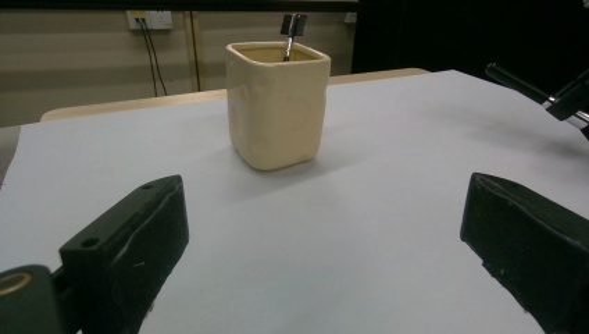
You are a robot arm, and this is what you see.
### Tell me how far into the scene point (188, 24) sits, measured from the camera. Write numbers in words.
fifty-three inches

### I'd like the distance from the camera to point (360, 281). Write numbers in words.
eight inches

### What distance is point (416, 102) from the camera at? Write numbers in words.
twenty inches

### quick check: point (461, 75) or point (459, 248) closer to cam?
point (459, 248)

